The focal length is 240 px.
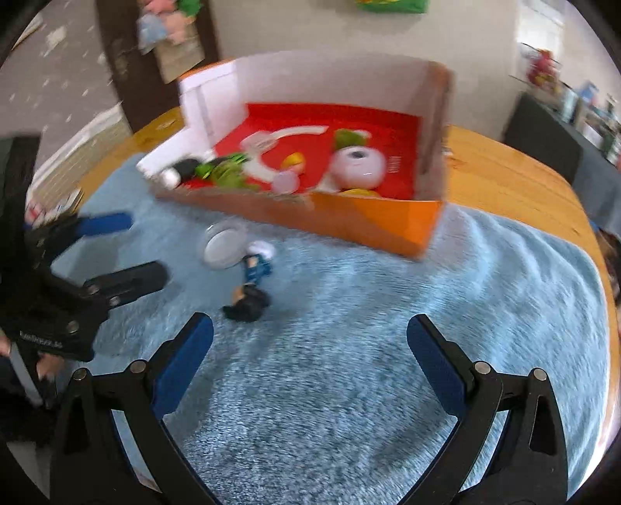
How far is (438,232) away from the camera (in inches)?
6.07

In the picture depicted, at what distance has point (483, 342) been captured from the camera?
4.23 inches

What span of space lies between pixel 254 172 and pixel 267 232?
0.088 m

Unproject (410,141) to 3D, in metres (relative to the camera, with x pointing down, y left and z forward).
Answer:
(-0.135, -0.119, 0.238)

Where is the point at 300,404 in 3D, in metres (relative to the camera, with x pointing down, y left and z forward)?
(0.074, 0.004, 0.104)

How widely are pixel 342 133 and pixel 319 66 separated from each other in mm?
99

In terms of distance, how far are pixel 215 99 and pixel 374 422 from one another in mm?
366

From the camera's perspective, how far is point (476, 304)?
12.2cm

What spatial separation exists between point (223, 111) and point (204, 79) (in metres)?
0.058

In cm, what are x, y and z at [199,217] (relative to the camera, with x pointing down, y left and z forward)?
(-3.4, 9.5, 19.1)

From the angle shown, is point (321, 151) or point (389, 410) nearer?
point (389, 410)

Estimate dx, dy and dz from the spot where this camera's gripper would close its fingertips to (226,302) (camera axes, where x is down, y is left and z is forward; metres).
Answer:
(-0.008, 0.053, 0.014)

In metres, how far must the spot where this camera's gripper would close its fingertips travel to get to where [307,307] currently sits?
0.010

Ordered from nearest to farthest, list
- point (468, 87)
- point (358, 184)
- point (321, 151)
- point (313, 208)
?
point (313, 208) → point (358, 184) → point (321, 151) → point (468, 87)

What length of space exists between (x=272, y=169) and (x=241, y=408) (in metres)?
0.207

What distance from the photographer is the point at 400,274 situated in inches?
5.50

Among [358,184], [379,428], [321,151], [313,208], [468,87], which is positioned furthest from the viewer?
[468,87]

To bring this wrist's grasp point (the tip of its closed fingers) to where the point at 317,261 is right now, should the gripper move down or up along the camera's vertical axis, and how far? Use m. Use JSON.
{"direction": "up", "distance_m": 0.034}

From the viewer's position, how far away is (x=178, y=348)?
7.2 centimetres

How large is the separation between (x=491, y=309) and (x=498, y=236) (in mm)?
68

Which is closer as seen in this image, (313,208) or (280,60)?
(313,208)

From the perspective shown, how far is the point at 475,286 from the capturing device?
129 millimetres

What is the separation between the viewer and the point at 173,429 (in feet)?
0.298

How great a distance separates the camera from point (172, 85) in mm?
1023

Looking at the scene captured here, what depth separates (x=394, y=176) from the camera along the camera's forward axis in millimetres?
201

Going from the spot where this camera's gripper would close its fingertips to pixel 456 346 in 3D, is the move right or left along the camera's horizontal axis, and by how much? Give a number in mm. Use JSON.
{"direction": "right", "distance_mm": 55}

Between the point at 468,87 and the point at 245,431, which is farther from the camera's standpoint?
the point at 468,87
